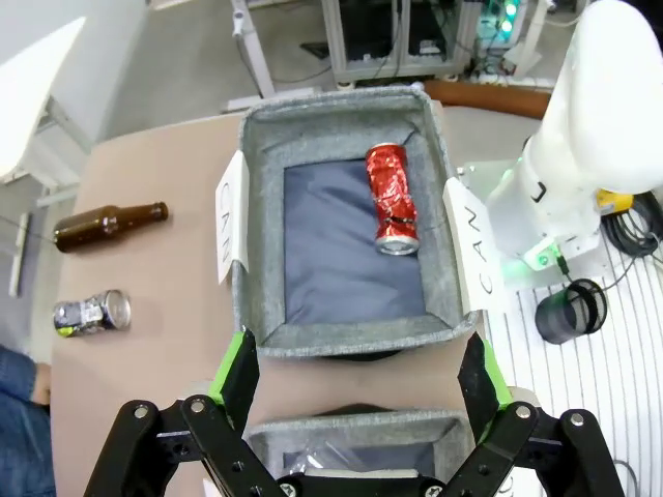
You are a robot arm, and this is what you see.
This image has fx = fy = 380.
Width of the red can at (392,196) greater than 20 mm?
yep
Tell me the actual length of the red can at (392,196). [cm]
I'd guess 13.2 cm.
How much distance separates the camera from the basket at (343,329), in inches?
Somewhere near 15.7 in.
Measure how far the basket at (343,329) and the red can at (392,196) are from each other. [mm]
Approximately 157 mm.
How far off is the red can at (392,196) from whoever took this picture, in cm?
It's 41.6 cm away.
